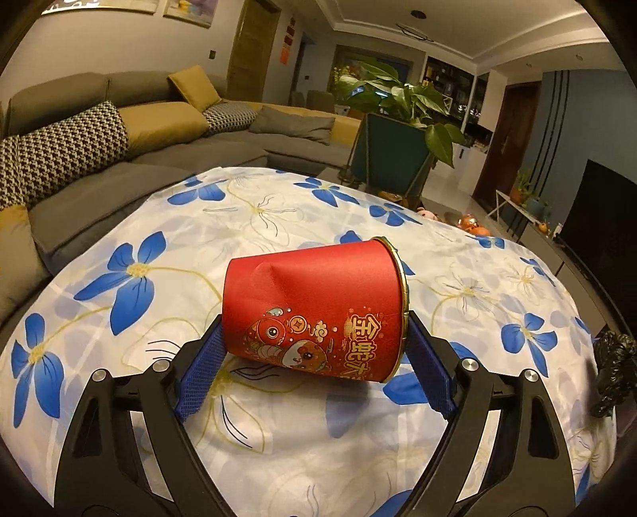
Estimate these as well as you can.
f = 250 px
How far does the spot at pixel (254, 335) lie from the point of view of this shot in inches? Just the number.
3.9

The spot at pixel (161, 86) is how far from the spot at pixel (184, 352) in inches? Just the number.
68.6

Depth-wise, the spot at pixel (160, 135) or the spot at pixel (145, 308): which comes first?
spot at pixel (145, 308)

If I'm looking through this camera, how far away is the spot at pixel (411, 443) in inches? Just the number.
4.0

